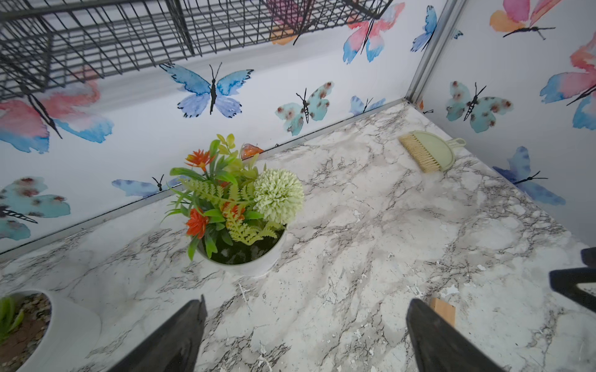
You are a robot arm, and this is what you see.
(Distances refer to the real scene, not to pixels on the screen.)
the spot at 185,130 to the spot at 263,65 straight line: 18cm
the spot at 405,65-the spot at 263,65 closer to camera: the spot at 263,65
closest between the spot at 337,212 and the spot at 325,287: the spot at 325,287
